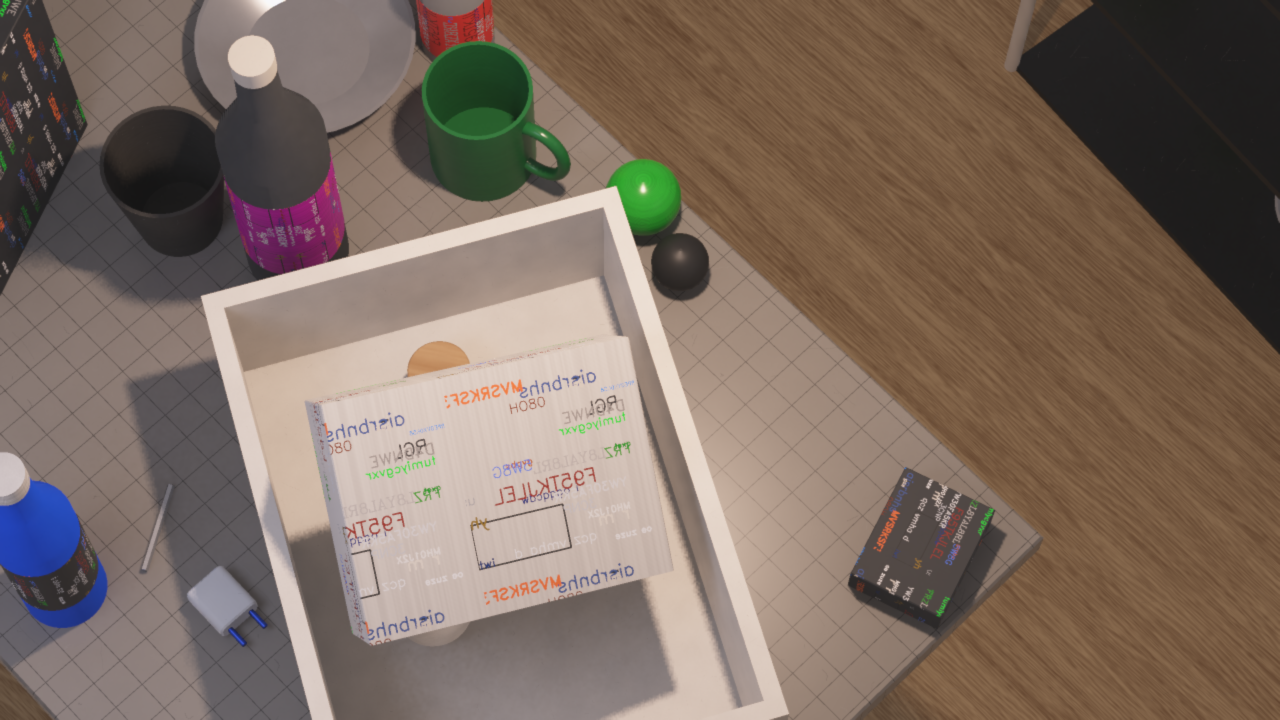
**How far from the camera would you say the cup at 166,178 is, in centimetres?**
216 cm or so.

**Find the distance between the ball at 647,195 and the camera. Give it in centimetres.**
That's 211 cm.

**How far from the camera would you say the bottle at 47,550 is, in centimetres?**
Close to 191 cm.

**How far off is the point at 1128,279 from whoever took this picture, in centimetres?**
Around 316 cm.

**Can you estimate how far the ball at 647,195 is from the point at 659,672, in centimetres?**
35 cm or so.

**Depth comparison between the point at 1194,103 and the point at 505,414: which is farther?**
Looks like the point at 1194,103.

